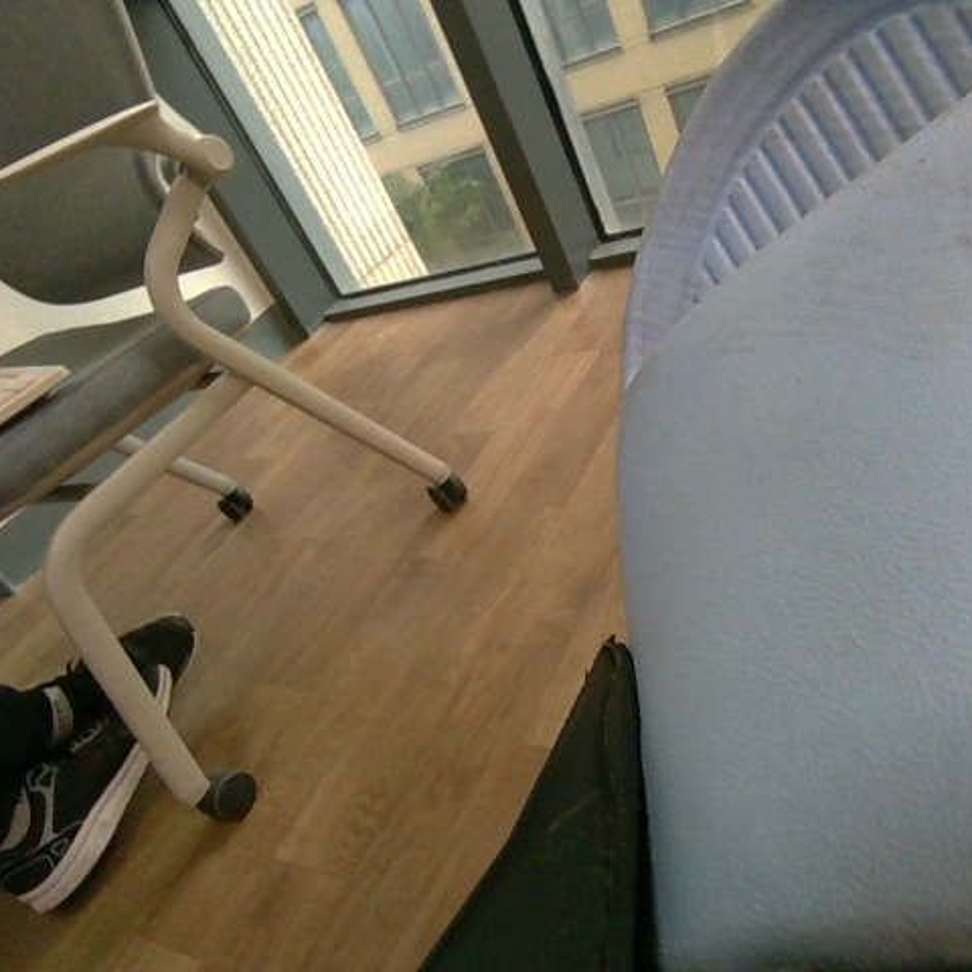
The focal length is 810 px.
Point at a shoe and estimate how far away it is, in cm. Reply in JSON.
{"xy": [79, 790], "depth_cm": 86.1}
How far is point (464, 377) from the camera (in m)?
1.552
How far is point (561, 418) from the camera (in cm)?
128.6
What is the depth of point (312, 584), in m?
1.181
